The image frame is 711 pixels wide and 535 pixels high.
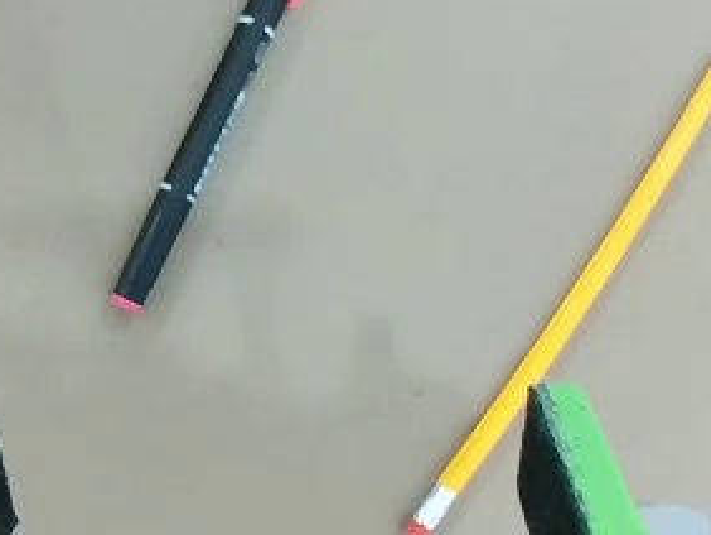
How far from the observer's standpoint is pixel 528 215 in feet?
0.88

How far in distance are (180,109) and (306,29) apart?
43 millimetres

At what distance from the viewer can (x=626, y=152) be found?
10.96 inches

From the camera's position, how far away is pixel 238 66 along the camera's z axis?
0.24 meters

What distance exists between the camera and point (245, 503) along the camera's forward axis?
0.25 m

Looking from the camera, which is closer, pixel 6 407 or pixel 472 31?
pixel 6 407

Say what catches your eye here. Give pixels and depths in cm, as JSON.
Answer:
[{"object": "yellow-orange pencil", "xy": [588, 281], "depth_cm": 26.9}]

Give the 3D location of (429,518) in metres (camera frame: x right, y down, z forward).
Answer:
(0.022, 0.071, 0.252)

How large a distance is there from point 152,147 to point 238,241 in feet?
0.11

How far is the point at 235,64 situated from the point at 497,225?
0.09 m

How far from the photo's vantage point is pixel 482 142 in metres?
0.27

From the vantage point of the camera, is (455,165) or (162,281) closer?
(162,281)

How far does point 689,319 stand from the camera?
28.3 centimetres

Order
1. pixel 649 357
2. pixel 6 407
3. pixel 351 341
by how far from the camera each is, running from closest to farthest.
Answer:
pixel 6 407 < pixel 351 341 < pixel 649 357

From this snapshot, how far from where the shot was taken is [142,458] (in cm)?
23.9

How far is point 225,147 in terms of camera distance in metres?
0.25

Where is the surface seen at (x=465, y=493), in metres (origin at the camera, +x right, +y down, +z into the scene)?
(0.033, 0.066, 0.262)

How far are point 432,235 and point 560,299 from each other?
1.77 inches
